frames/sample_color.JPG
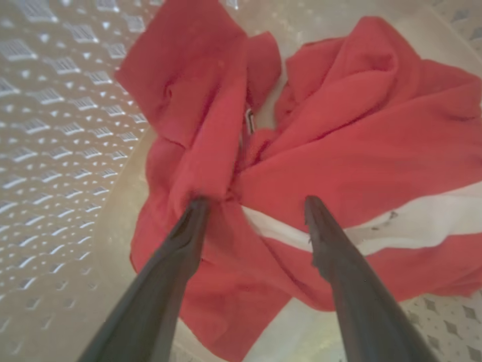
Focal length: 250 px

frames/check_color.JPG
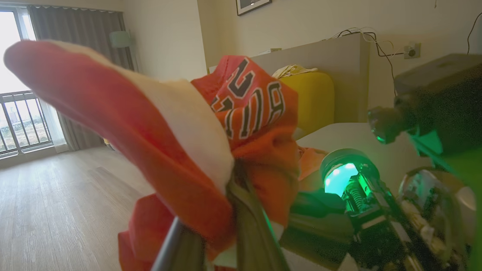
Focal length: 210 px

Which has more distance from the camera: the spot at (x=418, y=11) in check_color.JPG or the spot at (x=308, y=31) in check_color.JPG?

the spot at (x=308, y=31) in check_color.JPG

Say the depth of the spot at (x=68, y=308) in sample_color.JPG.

6.0 inches

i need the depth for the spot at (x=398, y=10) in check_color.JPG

51.2 inches

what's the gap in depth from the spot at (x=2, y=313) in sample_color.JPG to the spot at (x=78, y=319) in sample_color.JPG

1.5 inches

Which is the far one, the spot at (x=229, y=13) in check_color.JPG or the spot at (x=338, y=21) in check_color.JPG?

the spot at (x=229, y=13) in check_color.JPG

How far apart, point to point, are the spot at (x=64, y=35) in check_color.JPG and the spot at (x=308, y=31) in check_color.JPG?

115.2 inches

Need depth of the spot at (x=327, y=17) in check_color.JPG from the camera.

60.6 inches

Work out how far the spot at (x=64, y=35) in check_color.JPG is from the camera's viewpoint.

97.6 inches

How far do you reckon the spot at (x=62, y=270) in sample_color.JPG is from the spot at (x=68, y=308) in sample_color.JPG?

1.0 inches

